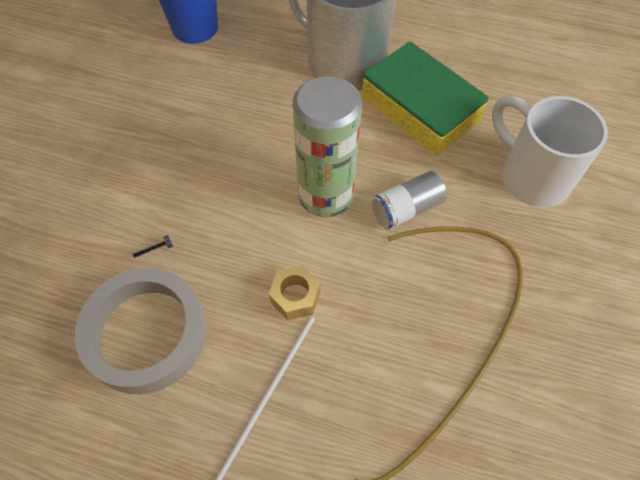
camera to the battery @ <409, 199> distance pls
19.8 in
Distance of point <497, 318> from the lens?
19.0 in
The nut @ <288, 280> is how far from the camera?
19.2 in
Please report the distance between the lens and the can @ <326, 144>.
17.0 in
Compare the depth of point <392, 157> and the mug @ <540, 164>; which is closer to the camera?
the mug @ <540, 164>
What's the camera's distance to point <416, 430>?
17.3 in
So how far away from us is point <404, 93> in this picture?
22.0 in
